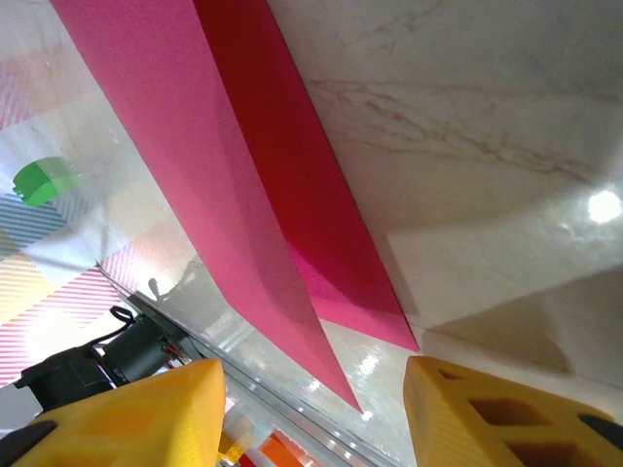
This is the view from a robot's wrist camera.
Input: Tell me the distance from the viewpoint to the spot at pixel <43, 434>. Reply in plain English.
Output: In camera coordinates, the spot at pixel <43, 434> has a depth of 2.4in.
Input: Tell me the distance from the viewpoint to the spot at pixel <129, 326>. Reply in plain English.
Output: In camera coordinates, the spot at pixel <129, 326> has a depth of 19.7in.
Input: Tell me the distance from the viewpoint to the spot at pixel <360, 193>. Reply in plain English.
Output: In camera coordinates, the spot at pixel <360, 193> has a depth of 3.0in.
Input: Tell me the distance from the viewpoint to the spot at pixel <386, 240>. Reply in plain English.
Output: In camera coordinates, the spot at pixel <386, 240> has a depth of 3.1in.
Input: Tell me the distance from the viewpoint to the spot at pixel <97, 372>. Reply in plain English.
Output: In camera coordinates, the spot at pixel <97, 372> has a depth of 15.9in.
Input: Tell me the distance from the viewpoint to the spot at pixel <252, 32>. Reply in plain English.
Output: In camera coordinates, the spot at pixel <252, 32> has a depth of 2.7in.
